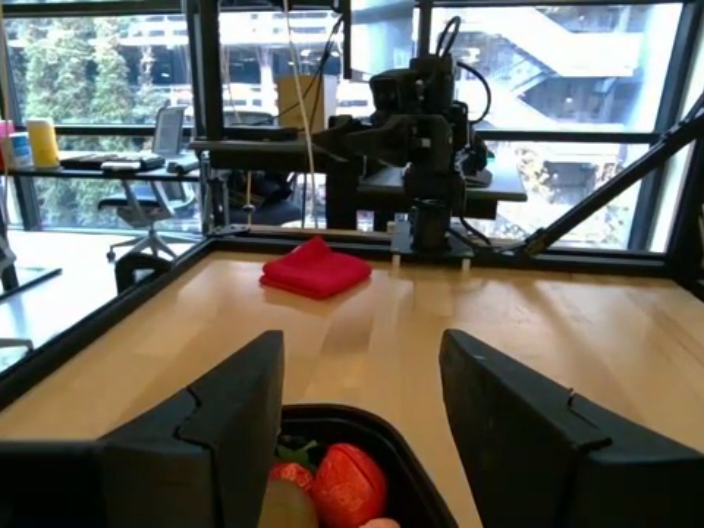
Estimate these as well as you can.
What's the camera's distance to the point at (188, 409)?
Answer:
0.066 metres
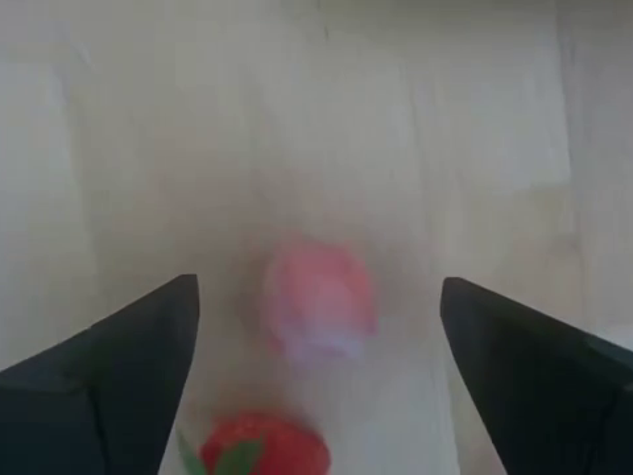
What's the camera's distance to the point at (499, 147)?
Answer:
0.130 metres
